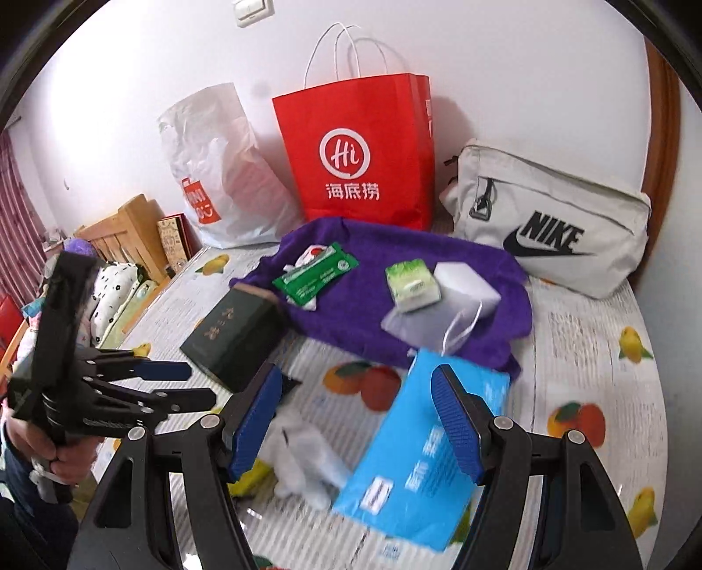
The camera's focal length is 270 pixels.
Q: Estimate the camera's range to the point at 246,253.
A: approx. 50.3 centimetres
Q: Which is closer to where the photo was taken from, the point at 342,473 or the point at 442,290?
A: the point at 342,473
Q: Measure the straight-line distance from the point at 573,307 to the point at 342,473.
A: approx. 35.9 centimetres
Q: Depth to the point at 332,436, please.
A: approx. 24.0 centimetres
Q: Please determine how far apart the point at 332,436 and the point at 246,253 are.
A: approx. 39.8 centimetres
Q: From the camera, how far is the point at 573,307?
A: approx. 29.2 centimetres
Q: Between the point at 442,290 and the point at 430,73, what's the distance?
A: approx. 37.7 centimetres
